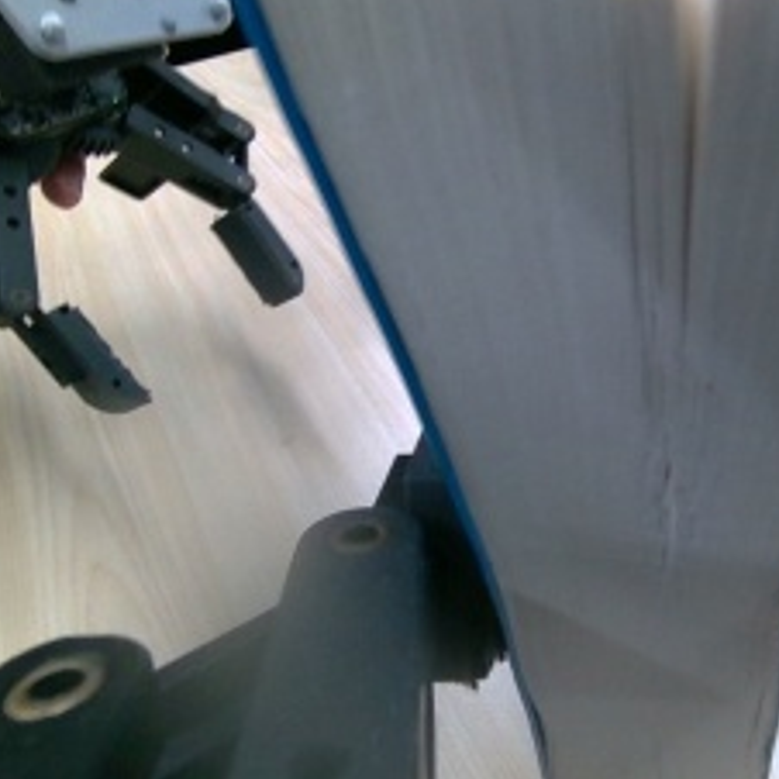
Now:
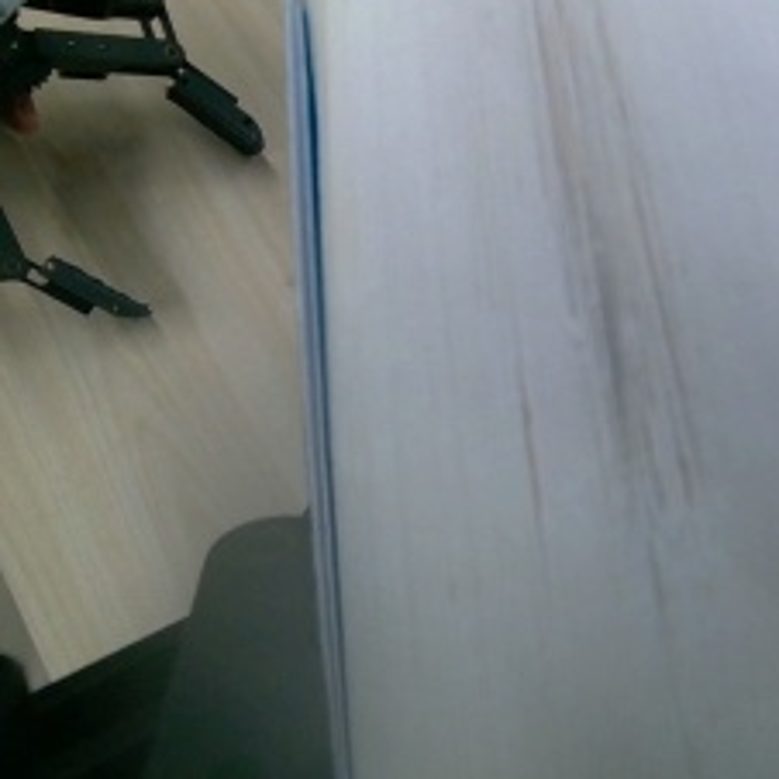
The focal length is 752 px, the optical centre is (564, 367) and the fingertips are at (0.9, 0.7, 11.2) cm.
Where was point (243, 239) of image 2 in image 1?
[244, 396]
